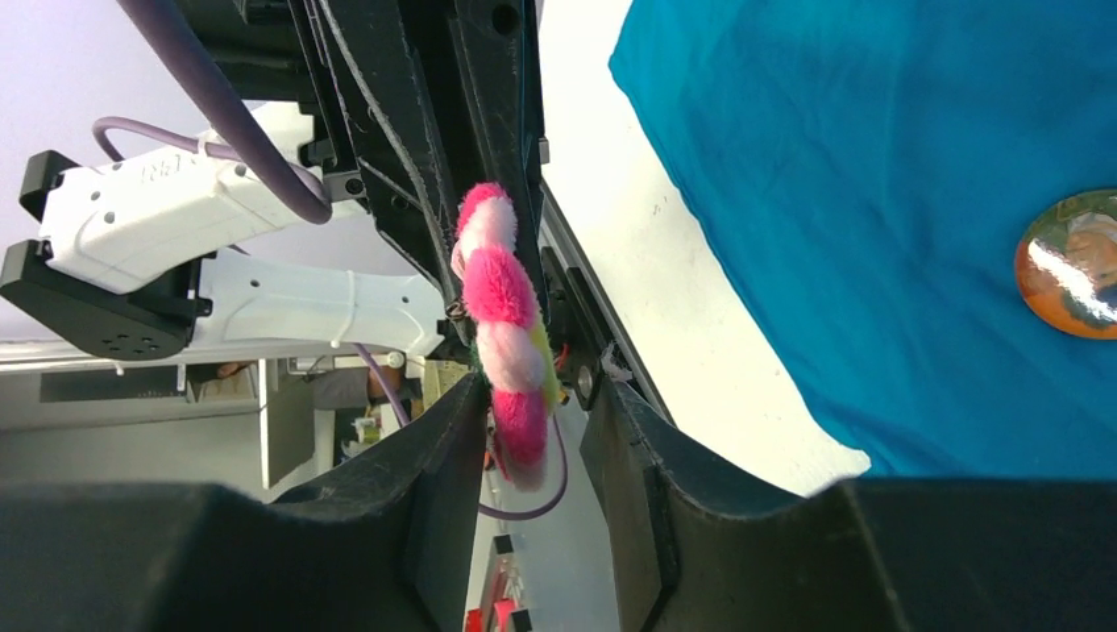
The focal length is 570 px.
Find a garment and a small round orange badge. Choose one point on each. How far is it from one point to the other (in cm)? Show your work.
Garment: pixel (873, 128), depth ≈ 23.9 cm
Small round orange badge: pixel (1068, 244), depth ≈ 17.1 cm
Difference in the image plane ≈ 6.1 cm
Depth difference = 23.9 - 17.1 = 6.8 cm
Total distance = √(difference in the image plane² + depth difference²) = √(6.1² + 6.8²) = 9.1 cm
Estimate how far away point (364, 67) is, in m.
0.142
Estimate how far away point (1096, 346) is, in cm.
16.8
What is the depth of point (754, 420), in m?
0.327
